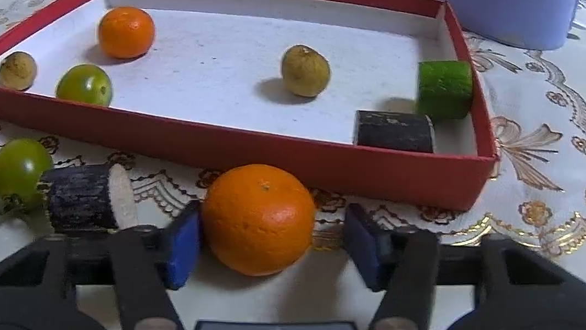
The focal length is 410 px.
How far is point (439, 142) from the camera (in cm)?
21.1
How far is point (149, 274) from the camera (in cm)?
7.3
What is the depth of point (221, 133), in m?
0.172
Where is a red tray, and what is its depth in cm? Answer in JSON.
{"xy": [232, 141], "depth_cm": 17.5}
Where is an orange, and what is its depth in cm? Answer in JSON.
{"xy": [257, 217], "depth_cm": 12.1}
